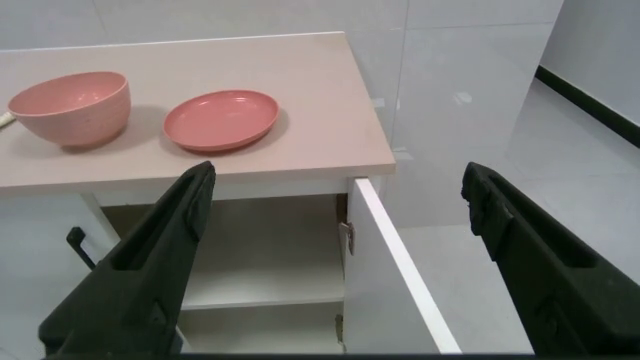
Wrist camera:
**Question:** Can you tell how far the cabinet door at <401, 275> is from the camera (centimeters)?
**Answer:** It's about 31.6 cm away.

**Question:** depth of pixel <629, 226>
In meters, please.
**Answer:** The depth is 1.218 m.

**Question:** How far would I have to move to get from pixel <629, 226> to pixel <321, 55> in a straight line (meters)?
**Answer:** roughly 1.365 m

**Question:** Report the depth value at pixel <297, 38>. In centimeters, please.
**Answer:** About 77.4 cm.

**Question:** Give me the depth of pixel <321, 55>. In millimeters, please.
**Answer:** Close to 687 mm.

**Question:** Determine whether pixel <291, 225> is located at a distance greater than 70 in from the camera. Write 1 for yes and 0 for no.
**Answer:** 0

